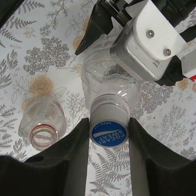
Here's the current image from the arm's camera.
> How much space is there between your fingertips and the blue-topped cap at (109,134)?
0.7 in
